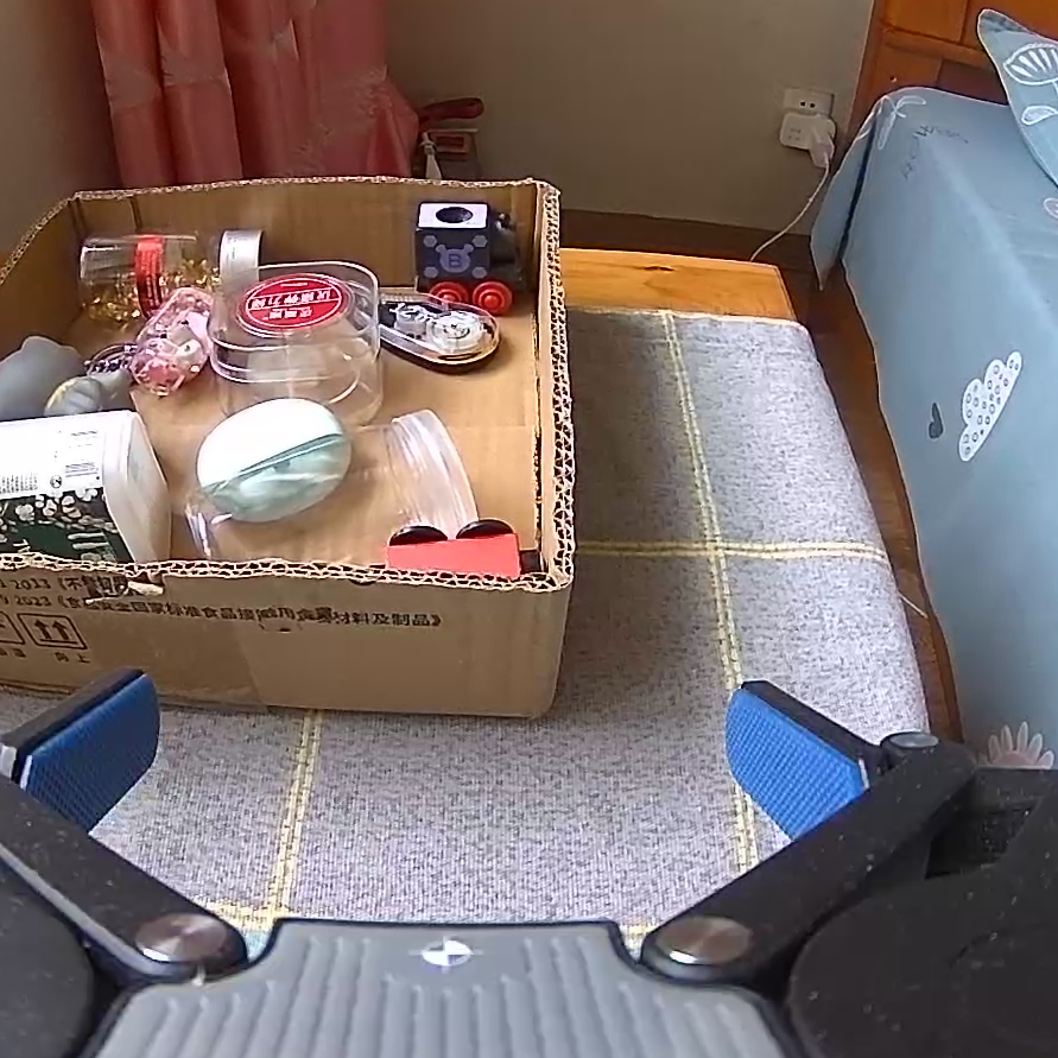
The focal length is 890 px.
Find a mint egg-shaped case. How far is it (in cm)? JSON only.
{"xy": [274, 460], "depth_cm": 32.9}
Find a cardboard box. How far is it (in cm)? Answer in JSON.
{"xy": [239, 632], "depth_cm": 25.9}
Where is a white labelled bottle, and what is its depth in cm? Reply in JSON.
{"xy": [43, 489], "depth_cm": 27.3}
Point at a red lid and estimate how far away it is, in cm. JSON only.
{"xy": [293, 315], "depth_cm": 36.4}
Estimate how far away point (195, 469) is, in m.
0.36
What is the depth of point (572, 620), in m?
0.33
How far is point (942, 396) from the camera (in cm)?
85.8
